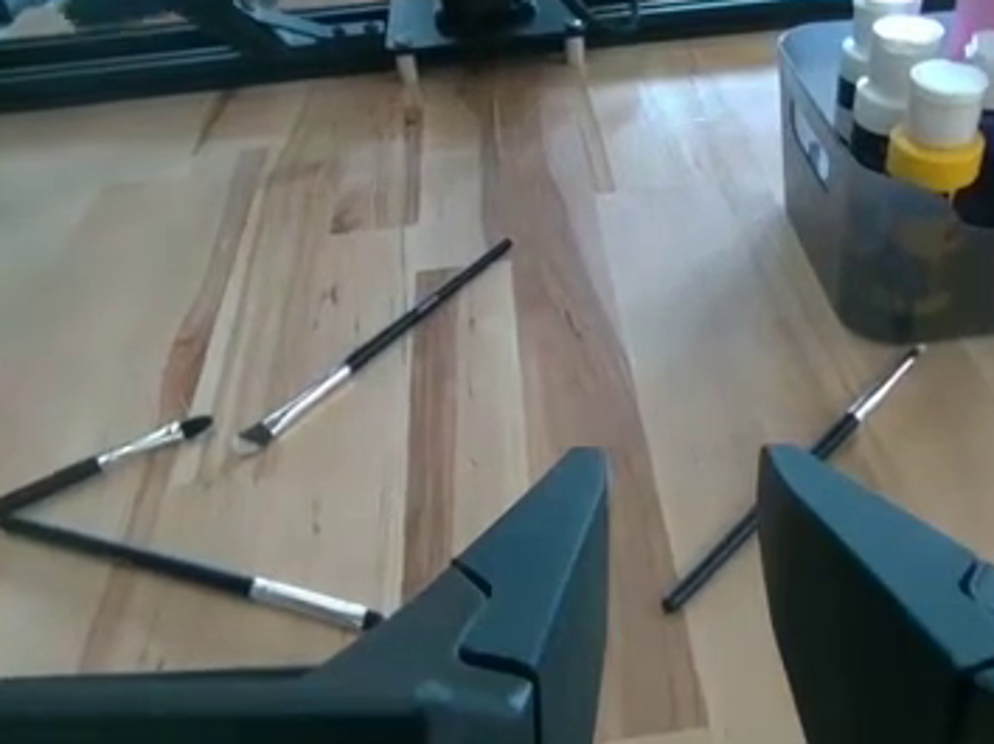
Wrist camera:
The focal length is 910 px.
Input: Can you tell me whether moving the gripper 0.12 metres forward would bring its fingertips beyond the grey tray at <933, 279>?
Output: Nope.
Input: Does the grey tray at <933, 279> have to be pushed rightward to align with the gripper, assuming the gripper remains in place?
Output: Nope.
